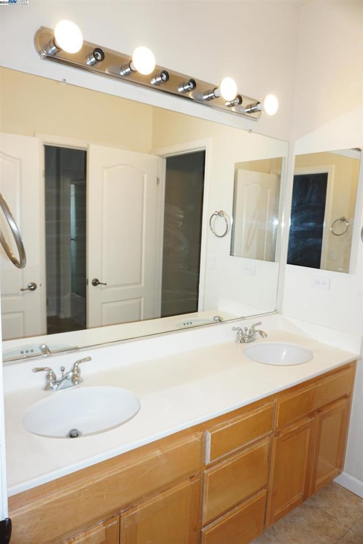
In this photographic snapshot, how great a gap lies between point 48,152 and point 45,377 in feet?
3.00

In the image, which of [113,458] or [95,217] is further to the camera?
[95,217]

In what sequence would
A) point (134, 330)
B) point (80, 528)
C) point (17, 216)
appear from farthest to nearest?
1. point (134, 330)
2. point (17, 216)
3. point (80, 528)

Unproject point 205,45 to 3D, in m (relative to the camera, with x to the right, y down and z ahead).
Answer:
(0.12, -1.13, 1.87)

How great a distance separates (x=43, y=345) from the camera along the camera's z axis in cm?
157

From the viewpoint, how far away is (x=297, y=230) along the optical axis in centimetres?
240

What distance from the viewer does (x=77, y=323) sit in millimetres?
1697

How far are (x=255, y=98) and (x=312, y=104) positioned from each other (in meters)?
0.40

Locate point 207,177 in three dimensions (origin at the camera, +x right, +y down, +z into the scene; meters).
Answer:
(0.15, -0.53, 2.09)

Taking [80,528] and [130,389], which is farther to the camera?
[130,389]

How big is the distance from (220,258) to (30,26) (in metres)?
1.41

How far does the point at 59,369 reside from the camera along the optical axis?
1.57 meters

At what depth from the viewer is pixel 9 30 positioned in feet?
4.31

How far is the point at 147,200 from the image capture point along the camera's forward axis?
1886 millimetres

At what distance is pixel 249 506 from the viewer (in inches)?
64.8

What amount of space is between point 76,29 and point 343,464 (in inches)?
103

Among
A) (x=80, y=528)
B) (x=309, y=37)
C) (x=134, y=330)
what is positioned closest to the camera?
(x=80, y=528)

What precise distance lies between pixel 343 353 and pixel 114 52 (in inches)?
75.0

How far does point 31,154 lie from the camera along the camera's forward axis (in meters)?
1.49

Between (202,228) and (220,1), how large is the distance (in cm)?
113

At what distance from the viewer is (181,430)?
1.32 m

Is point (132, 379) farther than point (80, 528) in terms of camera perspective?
Yes

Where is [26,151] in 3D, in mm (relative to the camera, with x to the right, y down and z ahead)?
(-604, -473, 1467)
